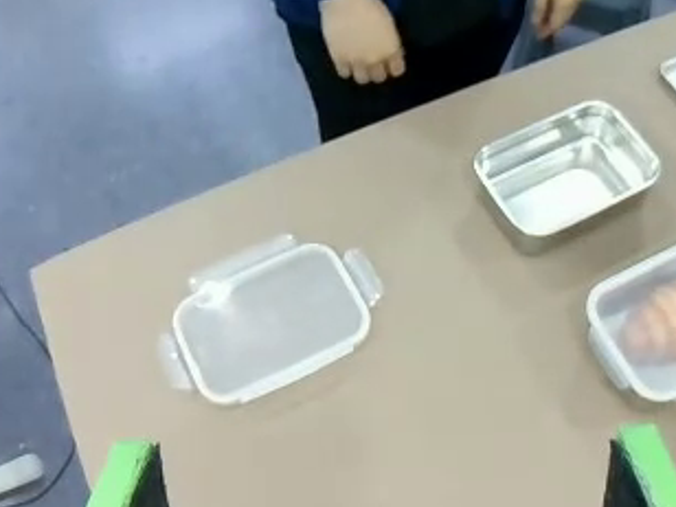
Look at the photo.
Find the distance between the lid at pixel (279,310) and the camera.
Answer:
About 31.6 in.
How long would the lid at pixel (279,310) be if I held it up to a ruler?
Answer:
About 9.2 in.
